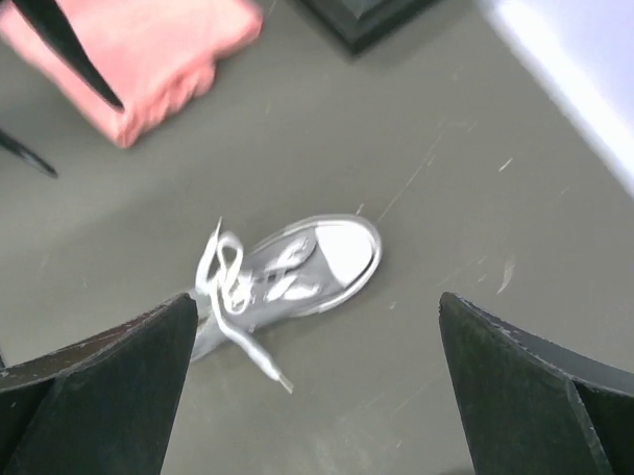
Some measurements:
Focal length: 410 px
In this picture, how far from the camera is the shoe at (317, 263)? 404 mm.
